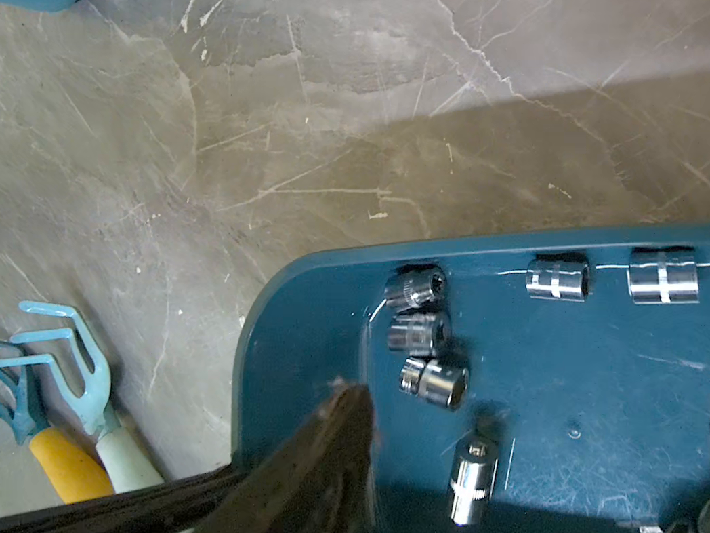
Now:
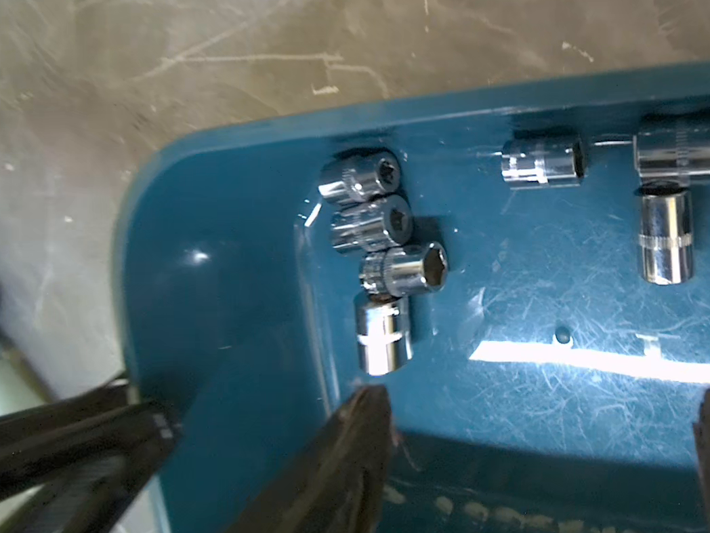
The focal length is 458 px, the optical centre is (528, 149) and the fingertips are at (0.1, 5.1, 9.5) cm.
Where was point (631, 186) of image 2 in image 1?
[626, 301]
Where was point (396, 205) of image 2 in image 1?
[440, 319]
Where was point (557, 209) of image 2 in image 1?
[569, 319]
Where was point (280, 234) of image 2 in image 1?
[352, 332]
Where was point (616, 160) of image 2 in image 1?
[614, 280]
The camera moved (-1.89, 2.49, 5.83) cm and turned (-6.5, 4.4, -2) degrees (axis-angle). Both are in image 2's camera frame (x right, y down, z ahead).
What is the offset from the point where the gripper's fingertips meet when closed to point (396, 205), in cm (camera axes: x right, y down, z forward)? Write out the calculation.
In image 1: (440, 319)
Lens distortion: small, but non-square pixels can throw off triangulation
Depth ≈ 17.0 cm
Right of the camera ≈ -4.9 cm
Down from the camera ≈ 1.9 cm
From the fingertips = (right, down, depth) - fingertips = (-4.9, 1.9, 17.0) - (0.1, 5.1, 9.5) = (-5.0, -3.2, 7.5) cm
Between the fingers? no
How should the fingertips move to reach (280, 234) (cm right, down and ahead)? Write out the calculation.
In image 1: (352, 332)
Lens distortion: small, but non-square pixels can throw off triangulation
Depth ≈ 18.2 cm
Right of the camera ≈ -9.9 cm
Down from the camera ≈ 3.2 cm
From the fingertips = (right, down, depth) - fingertips = (-9.9, 3.2, 18.2) - (0.1, 5.1, 9.5) = (-10.0, -1.9, 8.7) cm
Between the fingers? no
